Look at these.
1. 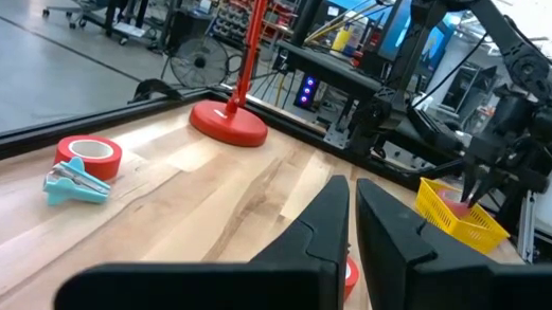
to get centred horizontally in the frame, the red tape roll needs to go right.
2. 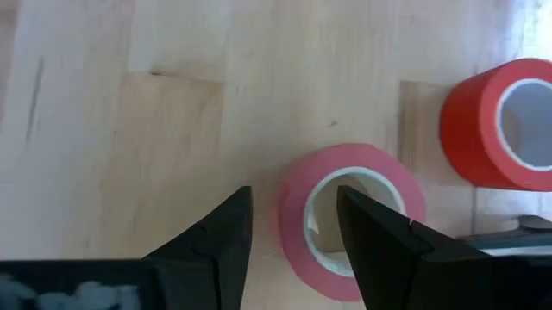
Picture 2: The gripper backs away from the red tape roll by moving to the left.
